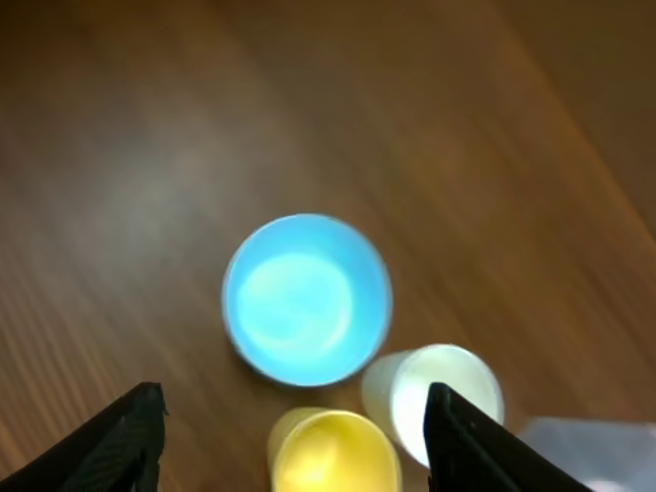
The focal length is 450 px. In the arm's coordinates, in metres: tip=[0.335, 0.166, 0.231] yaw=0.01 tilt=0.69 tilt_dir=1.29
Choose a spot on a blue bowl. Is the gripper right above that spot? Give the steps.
Blue bowl: at (306, 284)
Spot straight below the gripper: (216, 356)
Gap right in the image ~ 0.068 m
Gap up in the image ~ 0.056 m
Image right, in the arm's axes = (cos(yaw), sin(yaw)) = (cos(0.01), sin(0.01)) = (1.000, 0.010)
Image up, in the arm's axes = (-sin(yaw), cos(yaw)) = (-0.010, 1.000)
Move = gap right * image right + gap up * image up = 0.068 * (1.000, 0.010) + 0.056 * (-0.010, 1.000) = (0.067, 0.057) m
Target = tip + move = (0.335, 0.166) + (0.067, 0.057) = (0.402, 0.223) m
Length of the move = sqrt(0.067**2 + 0.057**2) = 0.088 m
Lined up (within 0.02 m)? 0.088 >= 0.02, so no
